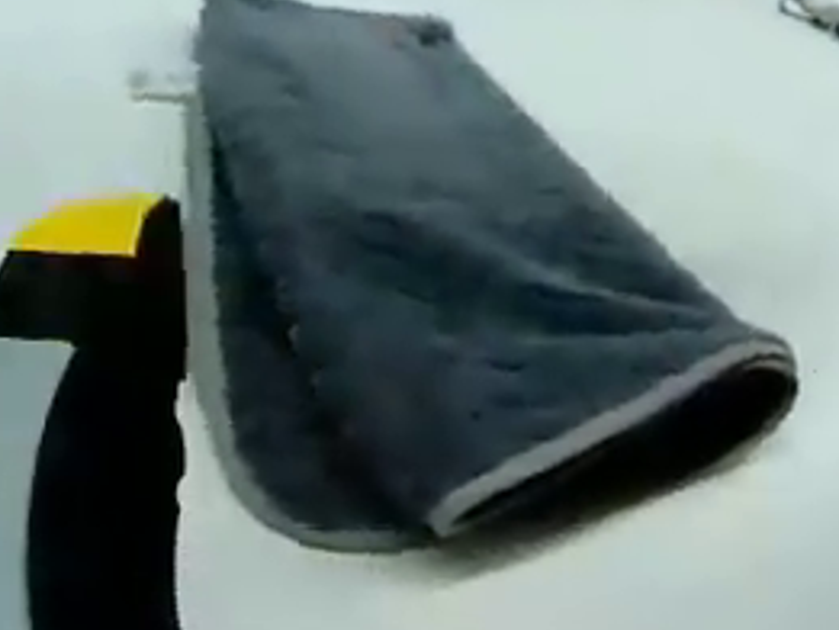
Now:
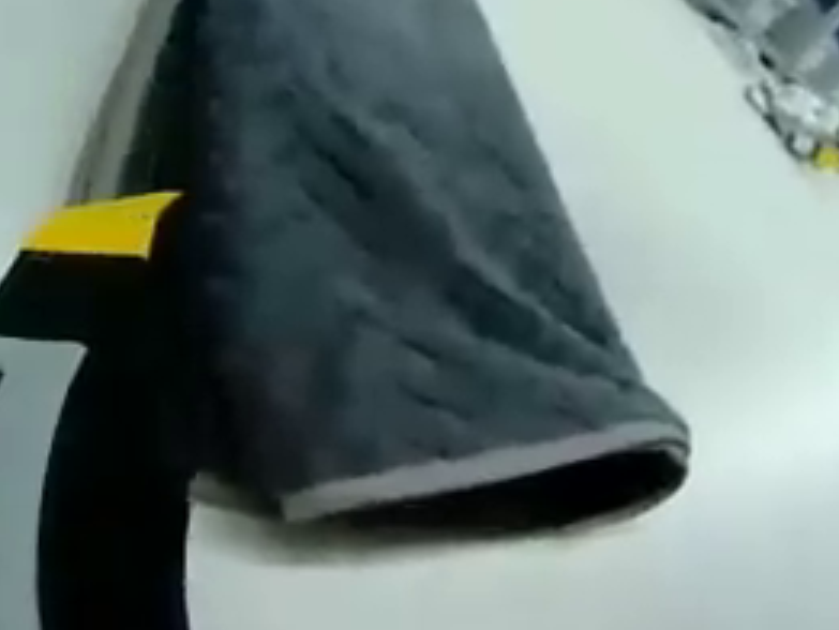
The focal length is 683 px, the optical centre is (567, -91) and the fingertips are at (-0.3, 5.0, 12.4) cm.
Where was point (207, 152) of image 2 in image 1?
[274, 281]
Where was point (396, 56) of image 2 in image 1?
[411, 140]
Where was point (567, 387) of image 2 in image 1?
[646, 347]
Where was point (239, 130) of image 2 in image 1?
[294, 256]
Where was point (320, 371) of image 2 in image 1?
[420, 410]
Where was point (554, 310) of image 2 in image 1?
[621, 287]
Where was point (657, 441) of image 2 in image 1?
[746, 361]
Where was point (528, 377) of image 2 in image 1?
[608, 352]
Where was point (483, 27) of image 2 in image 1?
[484, 78]
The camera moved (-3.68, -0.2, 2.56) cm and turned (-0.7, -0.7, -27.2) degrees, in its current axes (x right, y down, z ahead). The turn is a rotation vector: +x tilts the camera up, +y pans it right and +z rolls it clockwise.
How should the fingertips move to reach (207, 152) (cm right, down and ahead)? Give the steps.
Same point in image 1: (274, 281)
Lens distortion: too large to triangulate
Depth by eye ≈ 14.7 cm
Right of the camera ≈ -9.1 cm
Down from the camera ≈ 6.1 cm
Offset = (right, down, depth) - fingertips = (-9.1, 6.1, 14.7) - (-0.3, 5.0, 12.4) = (-8.8, 1.1, 2.3) cm
Between the fingers? no
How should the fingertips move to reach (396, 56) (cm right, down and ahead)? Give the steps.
Same point in image 1: (411, 140)
Lens distortion: too large to triangulate
Depth by eye ≈ 26.4 cm
Right of the camera ≈ -6.9 cm
Down from the camera ≈ 5.9 cm
Offset = (right, down, depth) - fingertips = (-6.9, 5.9, 26.4) - (-0.3, 5.0, 12.4) = (-6.6, 0.9, 14.0) cm
Between the fingers? no
